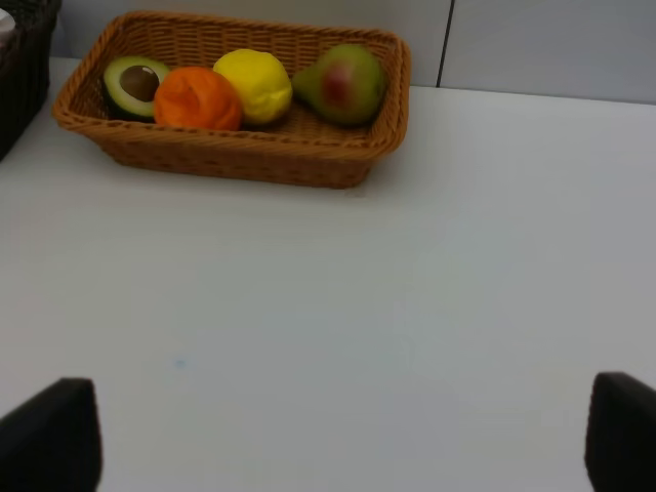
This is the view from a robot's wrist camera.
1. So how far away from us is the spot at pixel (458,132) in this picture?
0.596 m
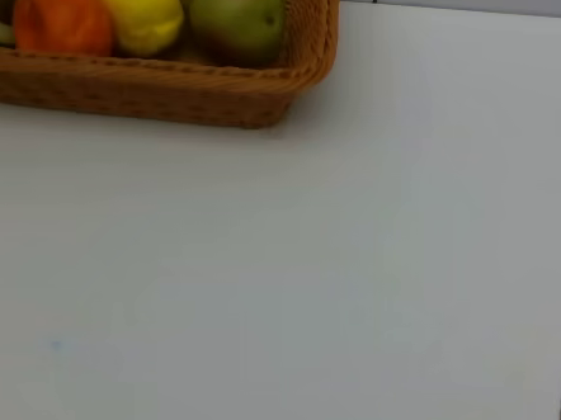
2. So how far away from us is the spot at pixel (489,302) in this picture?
0.439 m
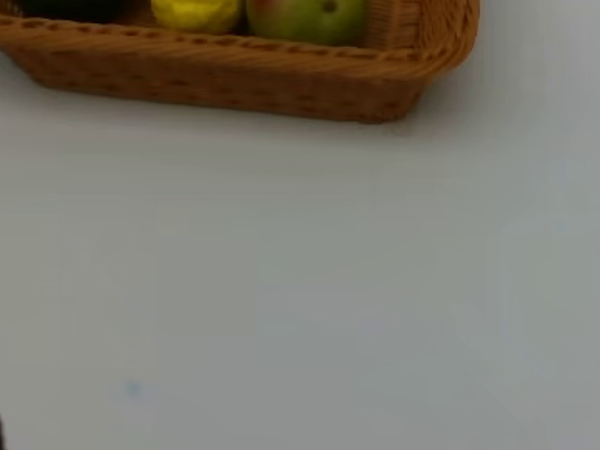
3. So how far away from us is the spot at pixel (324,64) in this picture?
0.470 m
